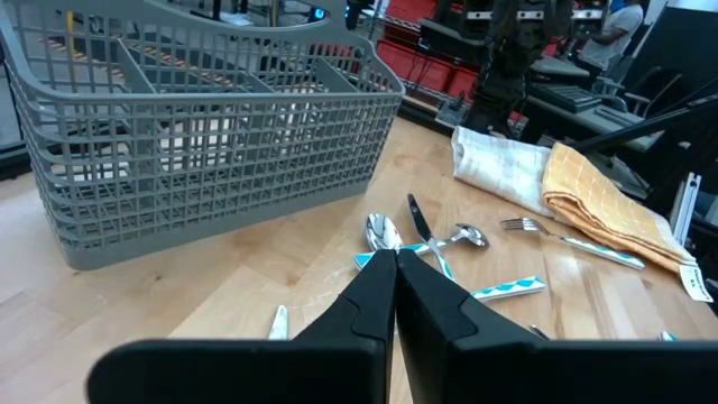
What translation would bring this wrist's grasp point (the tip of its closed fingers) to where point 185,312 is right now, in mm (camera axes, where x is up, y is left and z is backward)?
(-54, 131, -138)

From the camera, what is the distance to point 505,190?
1.798ft

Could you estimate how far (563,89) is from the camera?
109.7cm

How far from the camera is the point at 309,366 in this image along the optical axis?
35 mm

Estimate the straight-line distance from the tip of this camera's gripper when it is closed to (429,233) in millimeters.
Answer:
303

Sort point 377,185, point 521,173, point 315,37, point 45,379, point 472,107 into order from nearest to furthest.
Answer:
point 45,379 < point 315,37 < point 377,185 < point 521,173 < point 472,107

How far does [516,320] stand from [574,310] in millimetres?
89

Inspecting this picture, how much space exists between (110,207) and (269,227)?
0.14 metres

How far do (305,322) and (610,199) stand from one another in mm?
589

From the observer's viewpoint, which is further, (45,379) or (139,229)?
(139,229)

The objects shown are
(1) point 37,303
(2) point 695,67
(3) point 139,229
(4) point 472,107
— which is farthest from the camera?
(2) point 695,67

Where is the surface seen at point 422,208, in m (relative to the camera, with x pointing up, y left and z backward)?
(-0.003, -0.077, -0.465)

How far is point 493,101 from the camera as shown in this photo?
68.0 centimetres

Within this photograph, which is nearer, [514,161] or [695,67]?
[514,161]

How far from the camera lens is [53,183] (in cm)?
21.1

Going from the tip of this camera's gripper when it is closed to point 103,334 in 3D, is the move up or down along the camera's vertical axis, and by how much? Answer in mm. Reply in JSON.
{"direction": "down", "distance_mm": 60}

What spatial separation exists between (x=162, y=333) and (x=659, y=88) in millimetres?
4891

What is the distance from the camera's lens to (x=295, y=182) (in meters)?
0.35

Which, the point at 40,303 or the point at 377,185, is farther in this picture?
the point at 377,185

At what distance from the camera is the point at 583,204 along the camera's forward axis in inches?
20.82

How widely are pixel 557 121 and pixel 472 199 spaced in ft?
2.14

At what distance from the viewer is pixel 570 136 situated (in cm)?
99.4

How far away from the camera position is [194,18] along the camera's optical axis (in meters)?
0.34

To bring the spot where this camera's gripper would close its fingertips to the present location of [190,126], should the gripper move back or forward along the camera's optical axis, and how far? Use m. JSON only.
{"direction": "forward", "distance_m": 0.135}

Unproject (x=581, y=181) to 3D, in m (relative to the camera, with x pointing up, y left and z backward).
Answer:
(0.041, -0.368, -0.605)

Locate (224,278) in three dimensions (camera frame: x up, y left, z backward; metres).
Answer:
(-0.057, 0.106, -0.281)

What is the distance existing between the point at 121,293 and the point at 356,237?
0.20 m
